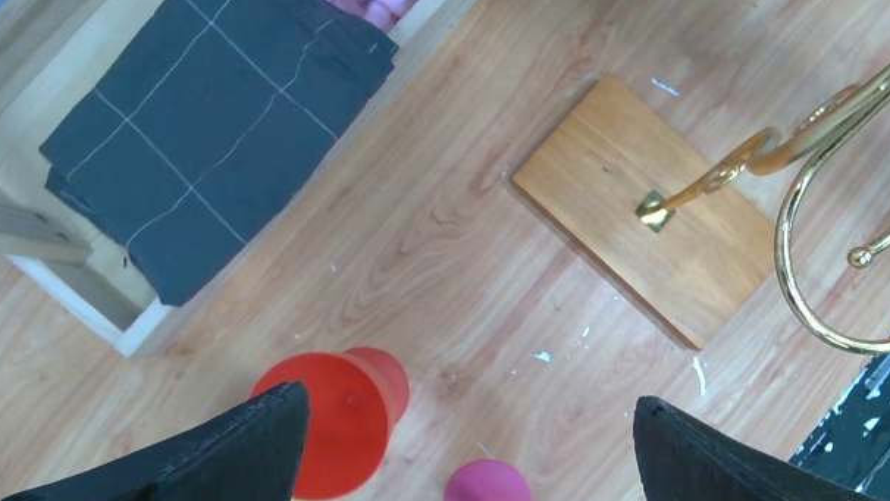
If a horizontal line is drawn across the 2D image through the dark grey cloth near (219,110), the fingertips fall below it.
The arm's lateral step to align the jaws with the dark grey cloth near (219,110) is 19.3 centimetres left.
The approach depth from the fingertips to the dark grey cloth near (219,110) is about 31.3 centimetres.
